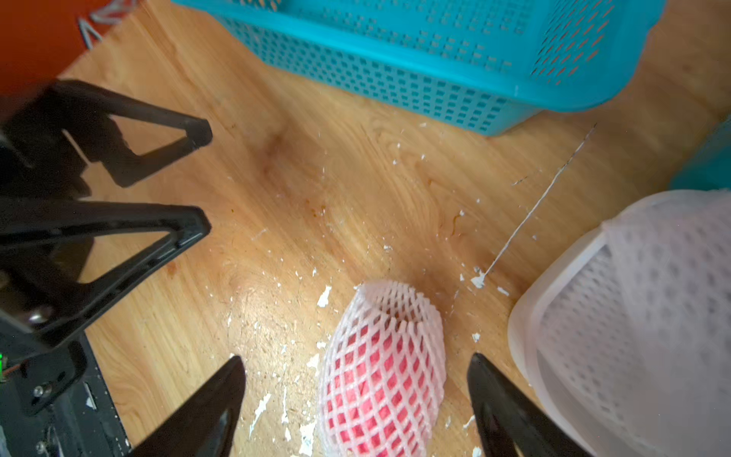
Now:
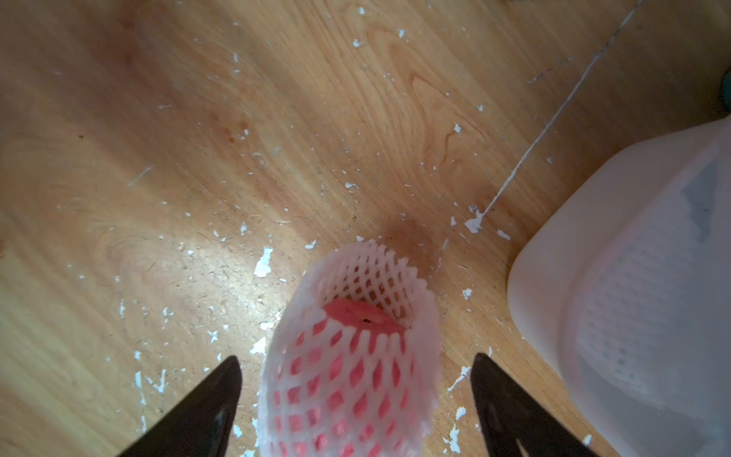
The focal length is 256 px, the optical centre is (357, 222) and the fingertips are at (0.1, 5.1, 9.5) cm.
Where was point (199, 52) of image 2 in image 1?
[303, 167]
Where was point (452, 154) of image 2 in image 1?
[459, 230]
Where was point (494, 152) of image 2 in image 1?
[490, 229]
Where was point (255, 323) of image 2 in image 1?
[313, 341]
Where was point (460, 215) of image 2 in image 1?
[467, 273]
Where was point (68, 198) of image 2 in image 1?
[217, 245]
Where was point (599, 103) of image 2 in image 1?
[568, 199]
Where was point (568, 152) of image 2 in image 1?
[549, 232]
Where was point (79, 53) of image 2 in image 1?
[242, 168]
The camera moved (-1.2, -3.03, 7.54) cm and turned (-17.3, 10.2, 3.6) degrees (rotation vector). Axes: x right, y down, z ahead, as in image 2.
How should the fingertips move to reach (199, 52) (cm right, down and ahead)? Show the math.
Same point in image 1: (303, 167)
Lens distortion: small
Corrected for the turn = (303, 167) rotated by (17.3, -10.2, -3.6) degrees = (236, 77)
Parallax in x = 236 - 199 = 37 px
Pixels from centre = 236 - 357 = -121 px
Depth = (focal length * move right - pixels from centre * move ahead) / parallax = (256 * (-1.2) - (-121) * 7.54) / 37 = (-307.2 - (-912.34)) / 37 = 605.14 / 37 = 16.4 cm
Right of the camera: about -10.2 cm
Down from the camera: about -10.2 cm
From the fingertips = (right, down, depth) - fingertips = (-10.2, -10.2, 16.4) - (0.1, 5.1, 9.5) = (-10.3, -15.3, 6.9) cm
Would the fingertips close on that exact spot? no
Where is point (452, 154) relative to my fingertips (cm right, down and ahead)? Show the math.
Same point in image 1: (459, 230)
Lens distortion: small
Corrected for the turn = (459, 230) rotated by (17.3, -10.2, -3.6) degrees = (410, 147)
Parallax in x = 410 - 452 = -42 px
Pixels from centre = 410 - 357 = 53 px
Depth = (focal length * move right - pixels from centre * move ahead) / parallax = (256 * (-1.2) - 53 * 7.54) / (-42) = (-307.2 - 399.62) / (-42) = -706.82 / (-42) = 16.8 cm
Right of the camera: about 6.2 cm
Down from the camera: about -4.2 cm
From the fingertips = (right, down, depth) - fingertips = (6.2, -4.2, 16.8) - (0.1, 5.1, 9.5) = (6.1, -9.3, 7.3) cm
Would the fingertips close on that exact spot? no
